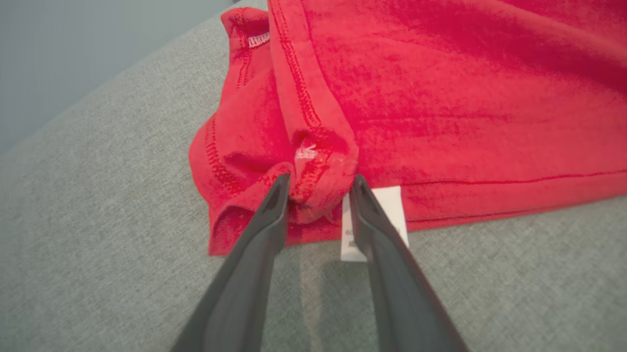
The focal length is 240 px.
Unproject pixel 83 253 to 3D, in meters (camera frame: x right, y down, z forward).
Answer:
(-0.123, 0.044, 0.120)

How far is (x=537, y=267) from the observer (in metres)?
0.092

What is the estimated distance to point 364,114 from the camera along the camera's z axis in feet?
0.394

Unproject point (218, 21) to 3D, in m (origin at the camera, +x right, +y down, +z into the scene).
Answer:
(-0.074, -0.113, 0.178)

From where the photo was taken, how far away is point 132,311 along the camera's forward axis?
4.17 inches

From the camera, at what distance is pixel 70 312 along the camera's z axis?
0.110 m

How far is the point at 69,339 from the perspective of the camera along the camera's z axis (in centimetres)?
10.5

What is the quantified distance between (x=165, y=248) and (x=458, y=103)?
0.162 m

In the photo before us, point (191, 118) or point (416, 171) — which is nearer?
point (416, 171)

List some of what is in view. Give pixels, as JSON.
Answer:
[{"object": "white care tag", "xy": [392, 205]}, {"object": "red hem", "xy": [318, 161]}]

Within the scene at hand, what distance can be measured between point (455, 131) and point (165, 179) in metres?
0.152

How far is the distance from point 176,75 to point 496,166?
0.194 m

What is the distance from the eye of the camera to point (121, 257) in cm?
11.6

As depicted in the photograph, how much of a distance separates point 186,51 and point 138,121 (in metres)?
0.061

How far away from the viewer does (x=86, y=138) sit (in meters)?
0.152

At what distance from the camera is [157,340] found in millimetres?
100

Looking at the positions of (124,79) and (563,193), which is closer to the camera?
(563,193)
